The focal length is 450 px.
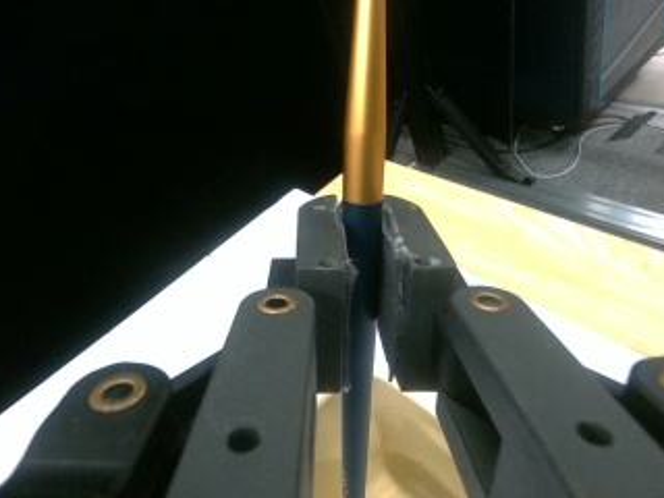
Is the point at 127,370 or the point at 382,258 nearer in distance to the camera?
the point at 127,370

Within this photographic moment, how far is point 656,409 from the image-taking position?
0.191ft

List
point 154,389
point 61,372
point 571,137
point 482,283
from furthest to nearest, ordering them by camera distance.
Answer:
point 571,137, point 61,372, point 482,283, point 154,389

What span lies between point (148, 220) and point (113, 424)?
53.6 centimetres

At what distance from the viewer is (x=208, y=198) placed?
59.4cm

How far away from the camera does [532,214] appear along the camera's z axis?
0.399m

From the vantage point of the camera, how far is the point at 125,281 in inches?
21.62

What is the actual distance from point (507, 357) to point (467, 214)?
1.234 ft

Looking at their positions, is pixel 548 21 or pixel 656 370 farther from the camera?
pixel 548 21

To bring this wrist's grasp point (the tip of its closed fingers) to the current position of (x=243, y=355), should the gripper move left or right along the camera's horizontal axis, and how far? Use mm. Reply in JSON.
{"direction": "left", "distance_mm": 19}

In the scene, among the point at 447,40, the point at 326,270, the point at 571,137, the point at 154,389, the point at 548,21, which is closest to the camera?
the point at 154,389

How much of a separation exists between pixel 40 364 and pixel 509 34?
1331 mm

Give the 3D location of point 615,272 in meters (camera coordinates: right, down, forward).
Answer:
(0.208, 0.017, 0.333)

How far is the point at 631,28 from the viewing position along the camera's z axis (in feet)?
4.790

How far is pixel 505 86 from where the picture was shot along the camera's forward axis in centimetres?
135.6

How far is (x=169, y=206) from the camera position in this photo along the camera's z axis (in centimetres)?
56.0

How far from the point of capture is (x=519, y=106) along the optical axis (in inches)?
55.95

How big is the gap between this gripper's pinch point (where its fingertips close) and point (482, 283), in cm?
27.3

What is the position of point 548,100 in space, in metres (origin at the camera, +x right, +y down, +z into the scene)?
(0.655, -0.449, 1.370)

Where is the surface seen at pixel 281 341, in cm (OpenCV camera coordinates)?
(-0.7, 1.4, 6.6)

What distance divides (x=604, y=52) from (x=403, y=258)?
5.254ft

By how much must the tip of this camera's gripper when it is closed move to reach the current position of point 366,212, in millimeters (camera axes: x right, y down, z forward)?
(1, -15, -10)

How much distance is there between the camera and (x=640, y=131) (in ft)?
4.541

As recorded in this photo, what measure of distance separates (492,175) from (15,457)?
1393 mm

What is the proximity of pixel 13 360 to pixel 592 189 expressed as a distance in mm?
1378

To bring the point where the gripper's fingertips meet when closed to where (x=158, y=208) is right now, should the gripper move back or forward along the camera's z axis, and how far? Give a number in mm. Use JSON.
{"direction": "forward", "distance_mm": 438}

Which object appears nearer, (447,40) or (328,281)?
(328,281)
